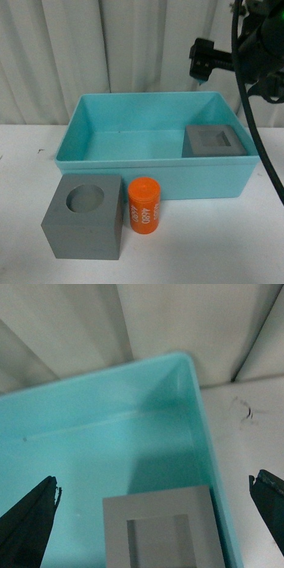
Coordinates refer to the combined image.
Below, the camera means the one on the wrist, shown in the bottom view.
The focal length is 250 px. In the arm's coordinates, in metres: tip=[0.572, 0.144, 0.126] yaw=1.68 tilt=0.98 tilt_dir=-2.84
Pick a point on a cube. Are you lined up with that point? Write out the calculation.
Cube: pixel (159, 530)
Spot straight below the gripper: (171, 506)
Gap right in the image ≈ -0.012 m
Gap up in the image ≈ -0.019 m
Image right, in the arm's axes = (cos(yaw), sin(yaw)) = (cos(1.68), sin(1.68)) = (-0.109, 0.994)
Image up, in the arm's axes = (-sin(yaw), cos(yaw)) = (-0.994, -0.109)
Move = gap right · image right + gap up · image up = -0.012 · (-0.109, 0.994) + (-0.019) · (-0.994, -0.109) = (0.020, -0.010) m
New position = tip + move = (0.572, 0.144) + (0.020, -0.010) = (0.592, 0.134) m
Distance to move = √(0.020² + (-0.010)²) = 0.022 m
Lined up (within 0.02 m)? 0.022 ≥ 0.02, so no
